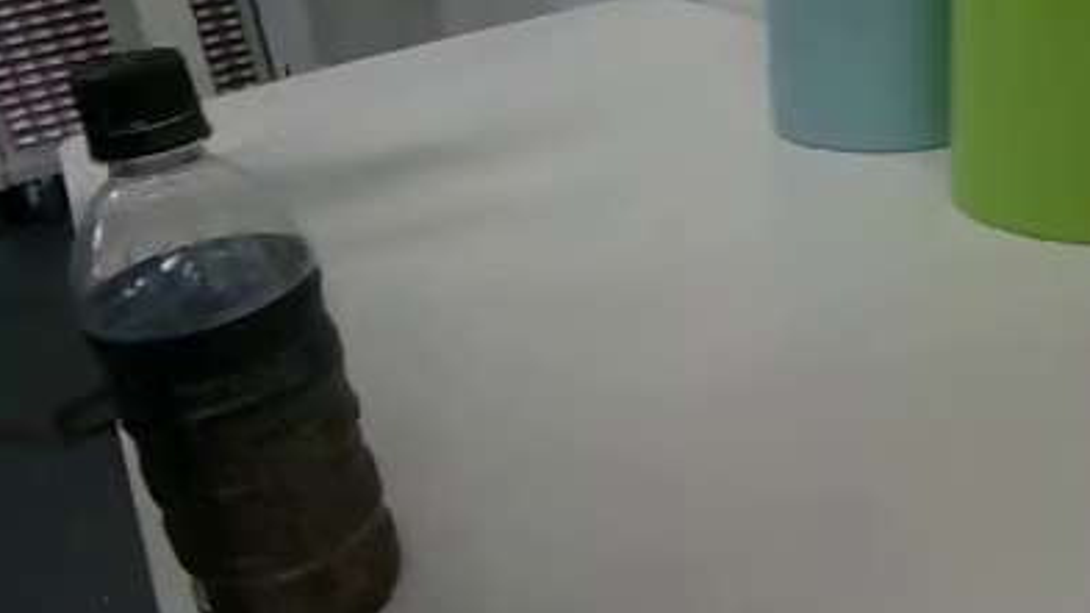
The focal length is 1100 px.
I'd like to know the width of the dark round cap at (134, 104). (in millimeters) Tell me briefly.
The span of the dark round cap at (134, 104) from edge to edge is 28 millimeters.
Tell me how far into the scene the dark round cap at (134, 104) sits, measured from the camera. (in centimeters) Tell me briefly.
The range from the camera to the dark round cap at (134, 104) is 27.4 centimeters.
